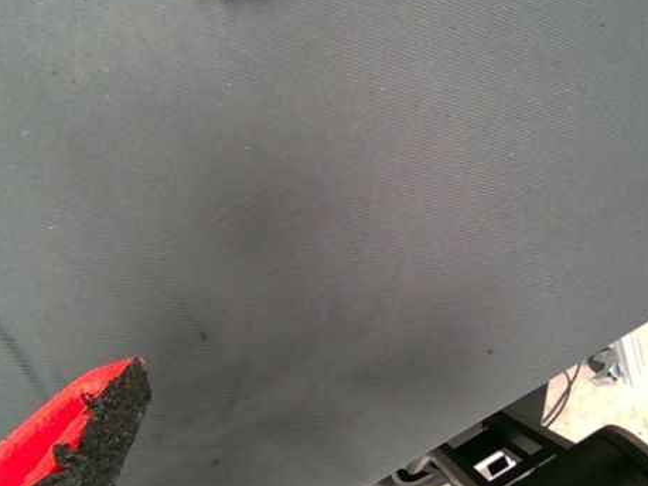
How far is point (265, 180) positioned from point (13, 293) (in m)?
0.078

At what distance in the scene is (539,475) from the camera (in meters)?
0.469

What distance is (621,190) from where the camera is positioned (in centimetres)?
20.8

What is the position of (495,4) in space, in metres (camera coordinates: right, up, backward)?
(0.057, 0.079, -0.179)

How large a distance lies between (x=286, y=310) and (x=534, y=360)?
0.105 m

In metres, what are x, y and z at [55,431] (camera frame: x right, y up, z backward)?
(-0.037, -0.026, -0.077)

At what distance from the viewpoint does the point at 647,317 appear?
0.745 feet

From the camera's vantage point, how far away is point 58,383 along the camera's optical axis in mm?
170

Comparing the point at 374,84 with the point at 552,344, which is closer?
the point at 374,84

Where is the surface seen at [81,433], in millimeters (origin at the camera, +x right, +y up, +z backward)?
(-34, -27, -79)

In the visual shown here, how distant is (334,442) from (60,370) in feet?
0.310

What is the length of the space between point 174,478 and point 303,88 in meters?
0.134

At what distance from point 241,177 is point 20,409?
0.095 meters

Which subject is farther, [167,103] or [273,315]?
[273,315]

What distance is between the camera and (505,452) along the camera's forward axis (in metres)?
0.691

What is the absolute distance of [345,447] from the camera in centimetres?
20.0

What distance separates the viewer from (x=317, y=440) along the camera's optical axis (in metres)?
0.197

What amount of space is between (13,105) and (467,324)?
0.160 metres

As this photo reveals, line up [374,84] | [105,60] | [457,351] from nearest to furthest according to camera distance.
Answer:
[105,60] < [374,84] < [457,351]

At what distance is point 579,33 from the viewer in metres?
0.189

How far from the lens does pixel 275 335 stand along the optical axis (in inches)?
7.25

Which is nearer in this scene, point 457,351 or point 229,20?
point 229,20

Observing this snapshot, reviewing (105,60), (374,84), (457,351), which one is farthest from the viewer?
(457,351)
